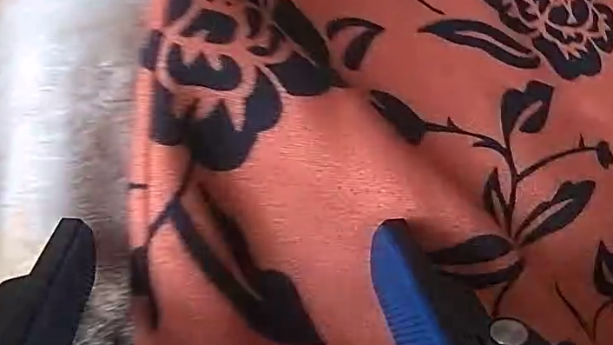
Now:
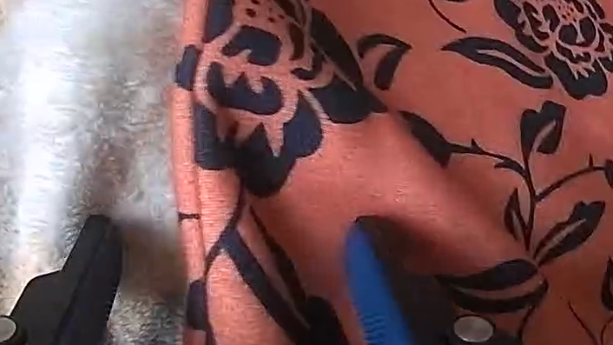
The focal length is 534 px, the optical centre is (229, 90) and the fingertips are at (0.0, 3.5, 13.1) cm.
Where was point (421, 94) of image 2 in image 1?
[393, 74]
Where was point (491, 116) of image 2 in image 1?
[470, 96]
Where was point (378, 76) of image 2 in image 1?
[347, 57]
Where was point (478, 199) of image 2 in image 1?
[454, 177]
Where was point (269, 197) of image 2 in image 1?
[227, 171]
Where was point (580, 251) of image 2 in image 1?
[567, 231]
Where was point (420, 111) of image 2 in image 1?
[393, 91]
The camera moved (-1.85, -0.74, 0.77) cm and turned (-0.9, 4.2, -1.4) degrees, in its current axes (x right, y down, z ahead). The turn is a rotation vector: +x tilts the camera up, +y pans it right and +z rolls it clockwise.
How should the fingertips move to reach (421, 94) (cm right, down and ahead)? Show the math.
Same point in image 1: (393, 74)
Lens distortion: small
Without the rotation = (393, 74) rotated by (0.9, -4.2, 1.4) degrees = (352, 69)
Shift in x = 352 - 421 = -69 px
Pixels from centre = 352 - 229 = 123 px
Depth = (focal length * move right - pixels from centre * move ahead) / shift = (534 * (-1.85) - 123 * 0.77) / (-69) = (-987.9 - 94.71) / (-69) = -1082.61 / (-69) = 15.7 cm
Right of the camera ≈ 5.9 cm
Down from the camera ≈ 0.1 cm
From the fingertips = (right, down, depth) - fingertips = (5.9, 0.1, 15.7) - (0.0, 3.5, 13.1) = (5.9, -3.4, 2.6) cm
If I closed now, would that point be between the fingertips? no
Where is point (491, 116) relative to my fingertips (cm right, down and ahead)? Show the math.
Same point in image 1: (470, 96)
Lens distortion: too large to triangulate
Depth by eye ≈ 15.4 cm
Right of the camera ≈ 8.3 cm
Down from the camera ≈ 0.8 cm
From the fingertips = (right, down, depth) - fingertips = (8.3, 0.8, 15.4) - (0.0, 3.5, 13.1) = (8.3, -2.7, 2.3) cm
If I closed now, would that point be between the fingertips? no
